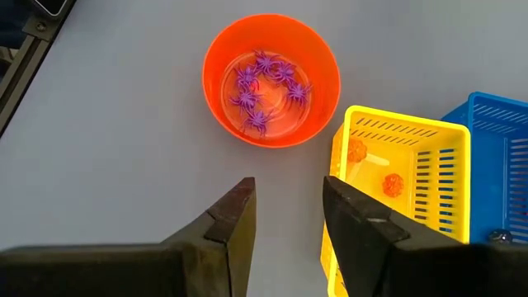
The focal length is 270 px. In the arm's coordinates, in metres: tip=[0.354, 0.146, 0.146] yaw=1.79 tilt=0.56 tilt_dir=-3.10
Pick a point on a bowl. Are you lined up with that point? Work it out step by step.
Bowl: at (271, 80)
Going straight down, the gripper lands at: (256, 199)
Offset right in the image ≈ 0.012 m
Offset up in the image ≈ 0.115 m
Image right, in the arm's axes = (cos(yaw), sin(yaw)) = (cos(1.79), sin(1.79)) = (-0.217, 0.976)
Image up, in the arm's axes = (-sin(yaw), cos(yaw)) = (-0.976, -0.217)
Move = offset right × image right + offset up × image up = 0.012 × (-0.217, 0.976) + 0.115 × (-0.976, -0.217) = (-0.115, -0.013) m
Goal = tip + move = (0.354, 0.146) + (-0.115, -0.013) = (0.239, 0.133) m
Length of the move = √((-0.115)² + (-0.013)²) = 0.116 m
Lined up (within 0.02 m)? 0.116 ≥ 0.02, so no
